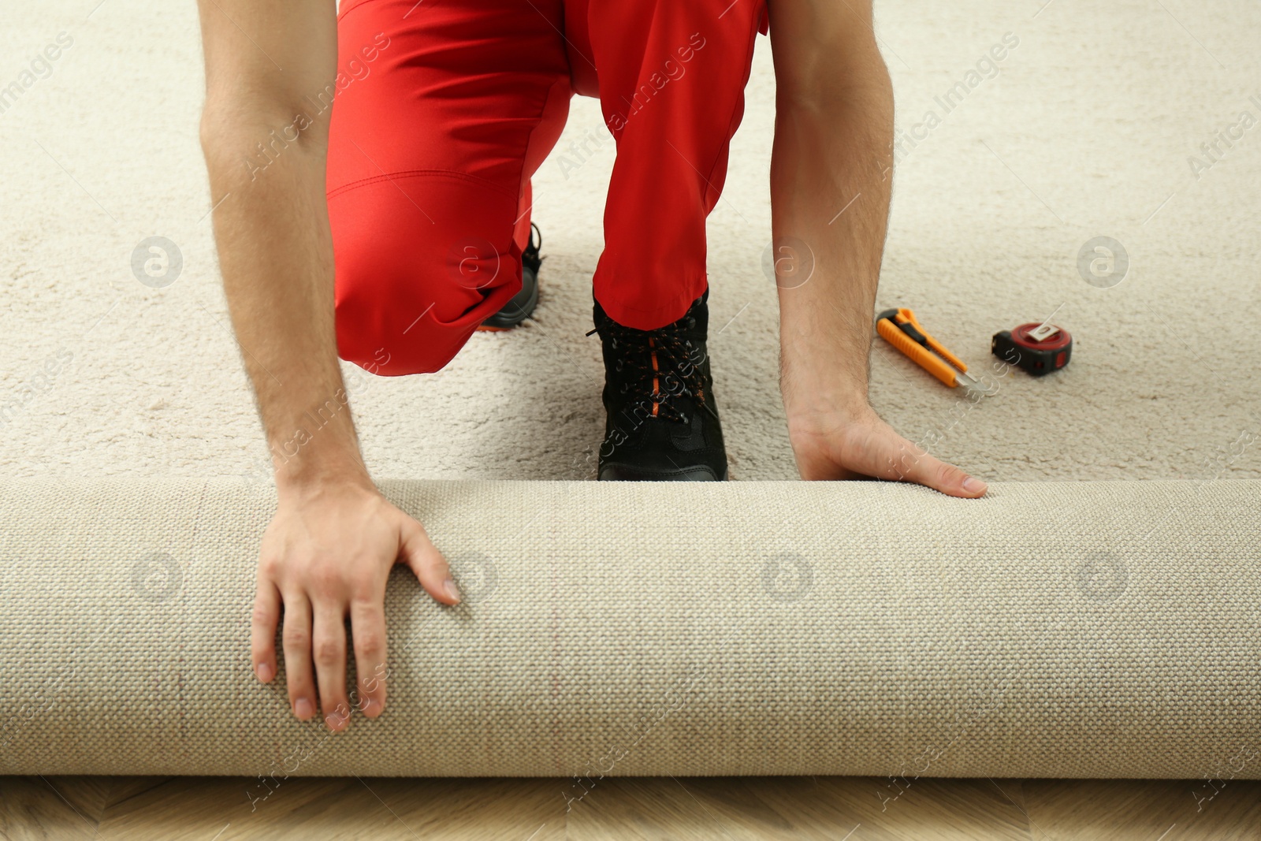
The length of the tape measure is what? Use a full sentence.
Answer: Taking its longest dimension, the tape measure measures about 76 mm.
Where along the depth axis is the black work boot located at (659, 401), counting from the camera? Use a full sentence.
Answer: From the viewpoint of this photo, the black work boot located at (659, 401) is 1058 mm away.
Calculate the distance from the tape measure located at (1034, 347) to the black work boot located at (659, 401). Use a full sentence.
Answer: Between the tape measure located at (1034, 347) and the black work boot located at (659, 401), the distance is 378 mm.
